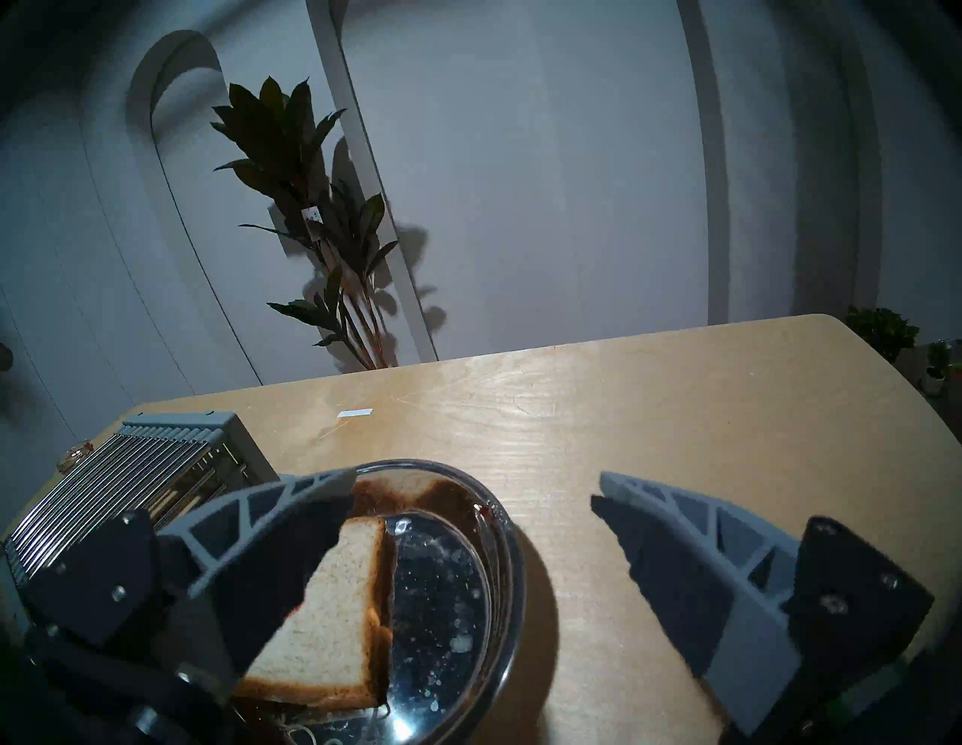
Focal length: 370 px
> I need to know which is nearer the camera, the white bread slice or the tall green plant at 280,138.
the white bread slice
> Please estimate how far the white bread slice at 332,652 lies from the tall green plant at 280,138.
153.0 centimetres
